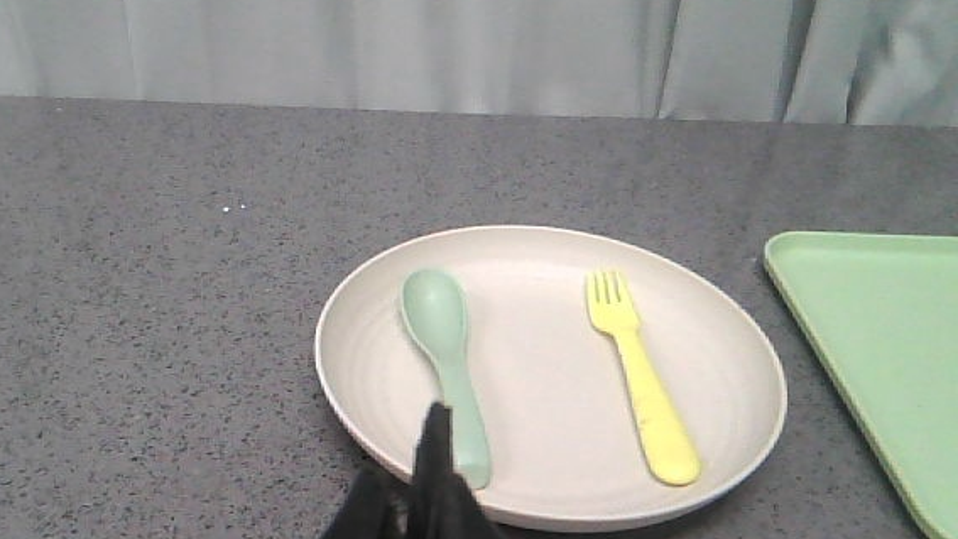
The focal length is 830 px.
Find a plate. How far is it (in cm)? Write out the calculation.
Pixel: (570, 472)
Edge pixels: (315, 348), (784, 410)
Size in pixels = sqrt((784 - 315)**2 + (410 - 348)**2) = 473 px
Real size ~ 21.5 cm
Distance = focal length * real size / size in pixels = 830 * 21.5 / 473 = 37.7 cm
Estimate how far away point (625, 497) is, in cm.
36.3
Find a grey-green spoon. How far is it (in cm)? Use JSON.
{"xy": [435, 303], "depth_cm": 44.1}
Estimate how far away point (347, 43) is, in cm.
67.0
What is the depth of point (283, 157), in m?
0.62
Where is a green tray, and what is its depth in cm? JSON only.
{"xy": [869, 296], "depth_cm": 49.6}
